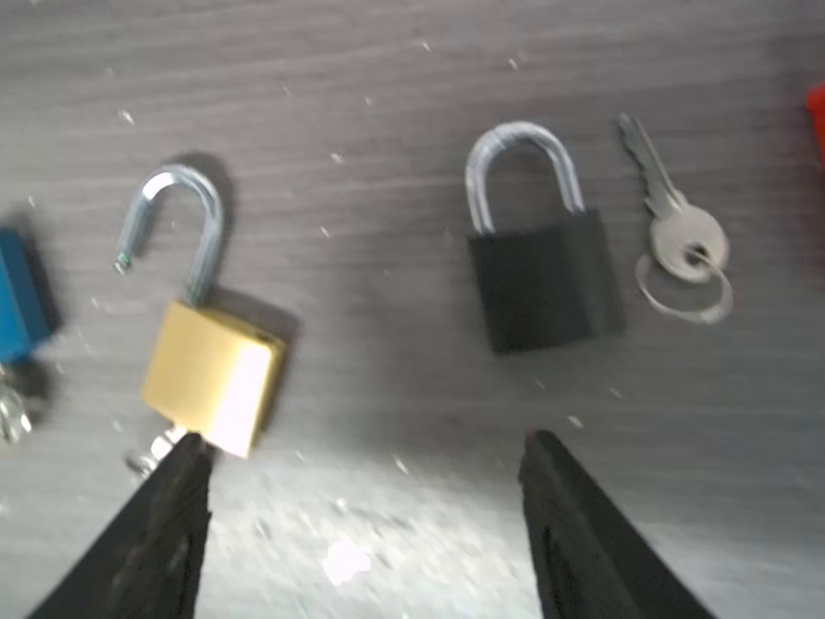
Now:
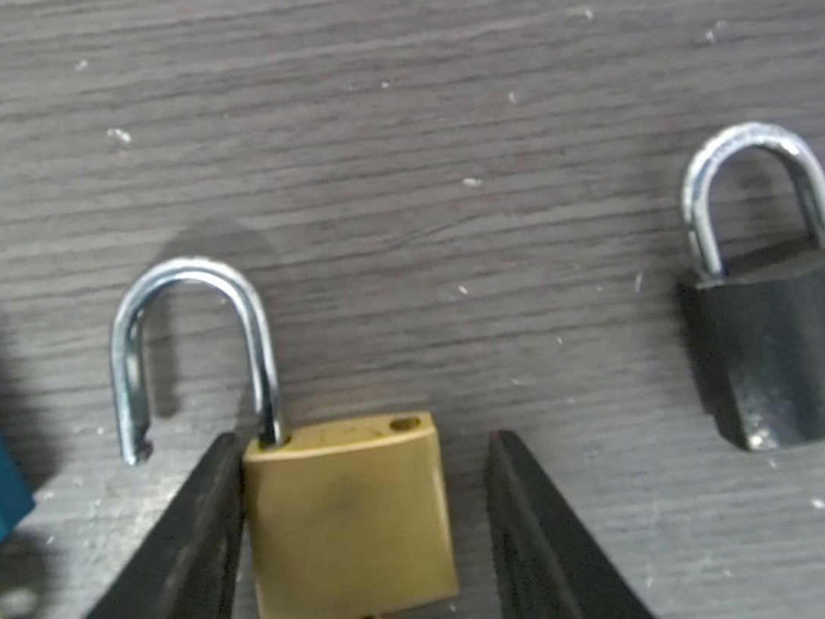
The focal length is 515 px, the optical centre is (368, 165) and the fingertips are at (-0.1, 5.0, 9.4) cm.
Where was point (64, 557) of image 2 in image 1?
[65, 381]
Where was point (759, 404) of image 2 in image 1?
[502, 322]
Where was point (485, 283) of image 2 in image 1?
[339, 227]
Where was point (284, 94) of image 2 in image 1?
[222, 94]
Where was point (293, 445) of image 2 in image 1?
[200, 311]
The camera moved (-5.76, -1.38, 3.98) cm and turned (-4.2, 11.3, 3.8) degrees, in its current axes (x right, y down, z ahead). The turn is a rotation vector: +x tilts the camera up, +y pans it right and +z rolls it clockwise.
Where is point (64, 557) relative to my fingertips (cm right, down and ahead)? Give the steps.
In image 1: (65, 381)
Lens distortion: small
Corrected for the turn = (65, 381) rotated by (4.2, -11.3, -3.8) degrees = (-62, 391)
Disparity in y = 391 - 557 = -166 px
Pixels from centre = 391 - 165 = 226 px
Depth = (focal length * move down - pixels from centre * move ahead) / disparity = (515 * (-1.38) - 226 * 3.98) / (-166) = (-710.7 - 899.48) / (-166) = -1610.18 / (-166) = 9.7 cm
Right of the camera ~ -5.7 cm
Down from the camera ~ 6.9 cm
From the fingertips = (right, down, depth) - fingertips = (-5.7, 6.9, 9.7) - (-0.1, 5.0, 9.4) = (-5.6, 1.9, 0.3) cm
Between the fingers? no
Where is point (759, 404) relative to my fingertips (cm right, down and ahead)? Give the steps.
In image 1: (502, 322)
Lens distortion: small
Corrected for the turn = (502, 322) rotated by (4.2, -11.3, -3.8) degrees = (404, 272)
Disparity in x = 404 - 759 = -355 px
Pixels from centre = 404 - 368 = 36 px
Depth = (focal length * move right - pixels from centre * move ahead) / disparity = (515 * (-5.76) - 36 * 3.98) / (-355) = (-2966.4 - 143.28) / (-355) = -3109.68 / (-355) = 8.8 cm
Right of the camera ~ 6.7 cm
Down from the camera ~ 3.8 cm
From the fingertips = (right, down, depth) - fingertips = (6.7, 3.8, 8.8) - (-0.1, 5.0, 9.4) = (6.8, -1.2, -0.6) cm
Between the fingers? no
